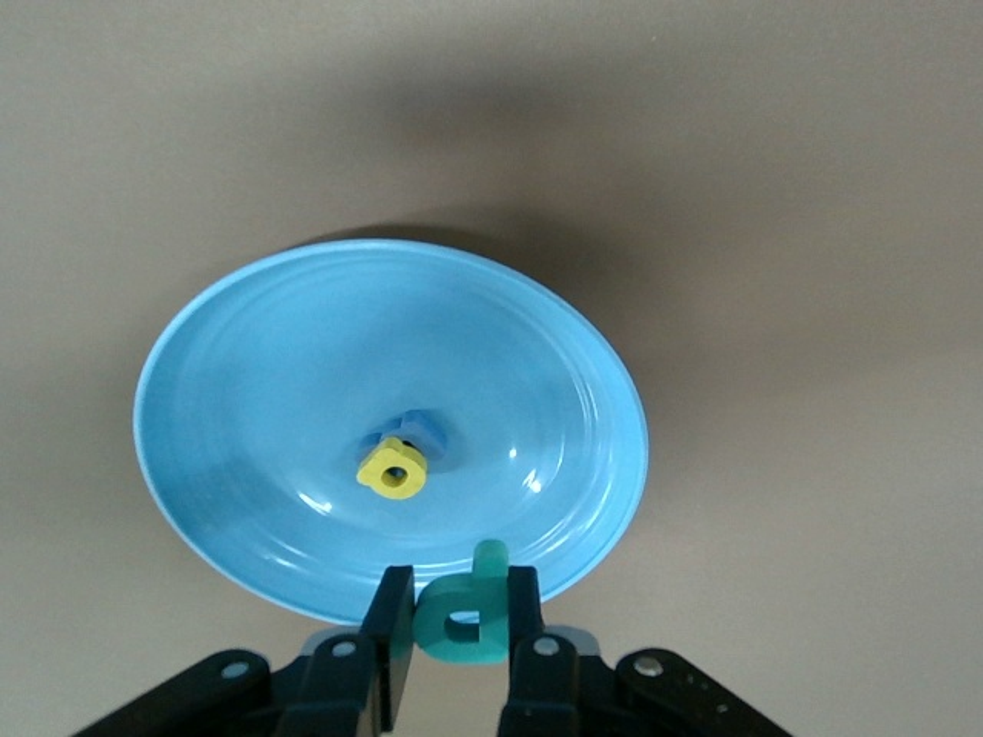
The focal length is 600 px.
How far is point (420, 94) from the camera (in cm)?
18.6
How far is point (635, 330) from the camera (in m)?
0.233
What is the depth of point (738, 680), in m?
0.361
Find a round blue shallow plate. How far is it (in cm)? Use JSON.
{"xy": [323, 341], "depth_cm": 22.5}
